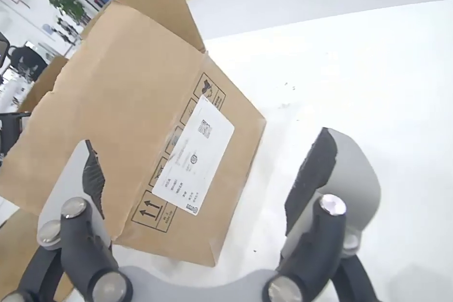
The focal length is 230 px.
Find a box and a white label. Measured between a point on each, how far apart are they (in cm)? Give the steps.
Box: at (133, 87), depth ≈ 23.5 cm
White label: at (189, 172), depth ≈ 26.9 cm
Offset across the image ≈ 10.7 cm
Depth offset = 26.9 - 23.5 = 3.4 cm
Straight-line distance = √(offset across the image² + depth offset²) = √(10.7² + 3.4²) = 11.2 cm
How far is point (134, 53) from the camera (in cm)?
23.8
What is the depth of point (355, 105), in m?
0.287
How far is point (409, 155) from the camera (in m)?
0.224
